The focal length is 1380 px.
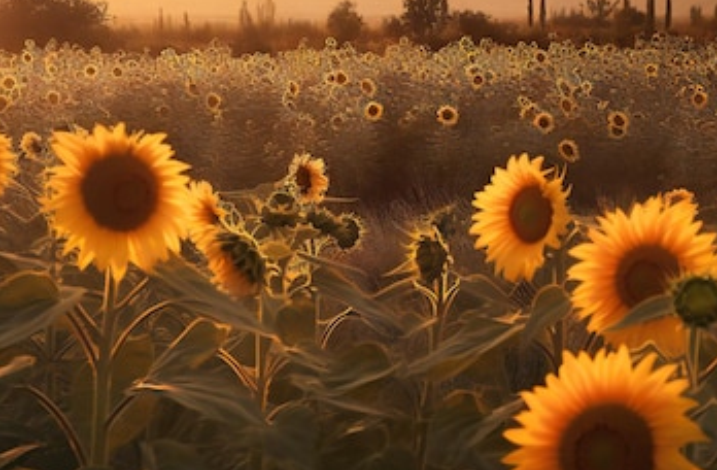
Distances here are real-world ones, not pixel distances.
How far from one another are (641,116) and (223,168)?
357 cm

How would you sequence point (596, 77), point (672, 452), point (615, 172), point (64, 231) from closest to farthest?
point (672, 452) < point (64, 231) < point (615, 172) < point (596, 77)

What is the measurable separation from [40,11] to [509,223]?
39156 mm

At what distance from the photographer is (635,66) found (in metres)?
14.6

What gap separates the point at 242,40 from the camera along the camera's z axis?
121ft

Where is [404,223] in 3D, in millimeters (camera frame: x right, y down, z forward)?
(277, -68, 8226)

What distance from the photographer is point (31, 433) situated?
3.27 meters

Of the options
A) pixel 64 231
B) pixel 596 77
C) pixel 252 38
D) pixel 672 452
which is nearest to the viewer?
pixel 672 452

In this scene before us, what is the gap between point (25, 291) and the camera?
2.30 m

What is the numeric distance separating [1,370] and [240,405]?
1.85 feet

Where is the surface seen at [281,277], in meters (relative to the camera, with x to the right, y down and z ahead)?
(-0.18, 0.10, 3.15)

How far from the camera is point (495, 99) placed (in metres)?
13.0

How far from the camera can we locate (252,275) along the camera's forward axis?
8.64 ft

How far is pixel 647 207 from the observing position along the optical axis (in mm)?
2526

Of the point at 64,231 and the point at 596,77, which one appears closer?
the point at 64,231

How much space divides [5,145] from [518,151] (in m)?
7.89

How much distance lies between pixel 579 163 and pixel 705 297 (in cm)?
908

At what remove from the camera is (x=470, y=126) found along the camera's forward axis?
1224 cm

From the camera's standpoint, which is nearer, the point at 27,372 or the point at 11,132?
the point at 27,372

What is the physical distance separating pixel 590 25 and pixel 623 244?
125ft

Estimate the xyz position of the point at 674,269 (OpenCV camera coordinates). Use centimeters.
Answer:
(56, 6, 246)

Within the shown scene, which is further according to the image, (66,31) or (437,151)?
(66,31)

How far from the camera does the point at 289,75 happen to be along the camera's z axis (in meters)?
15.0
